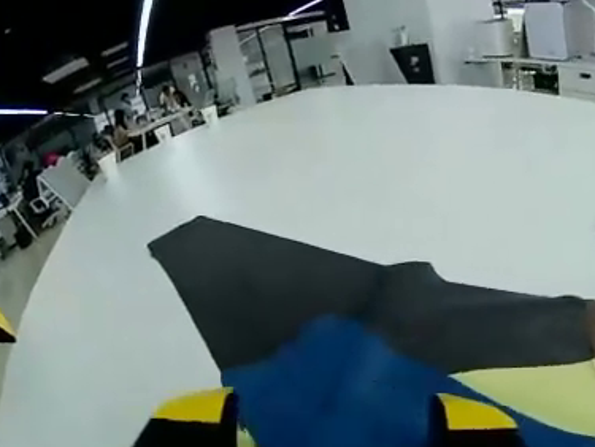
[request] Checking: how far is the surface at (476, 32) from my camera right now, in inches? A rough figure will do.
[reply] Around 74 in.
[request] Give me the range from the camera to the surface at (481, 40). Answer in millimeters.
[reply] Around 1871 mm.
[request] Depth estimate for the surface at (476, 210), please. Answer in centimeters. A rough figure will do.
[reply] Around 28 cm.
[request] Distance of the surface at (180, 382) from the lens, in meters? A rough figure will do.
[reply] Around 0.20 m.
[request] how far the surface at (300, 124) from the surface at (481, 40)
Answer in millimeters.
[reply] Around 1977 mm.
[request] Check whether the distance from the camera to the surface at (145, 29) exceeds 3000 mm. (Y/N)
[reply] Y.
